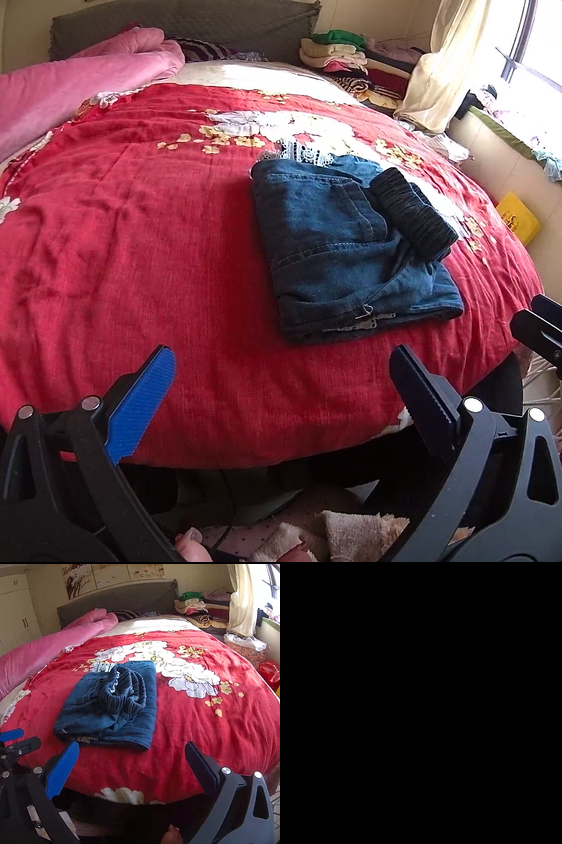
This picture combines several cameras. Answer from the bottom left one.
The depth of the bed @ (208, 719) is 0.208m.
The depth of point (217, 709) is 0.217m.
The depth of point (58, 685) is 0.372m.
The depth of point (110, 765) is 0.190m.
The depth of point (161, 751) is 0.188m.
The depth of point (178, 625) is 0.860m.
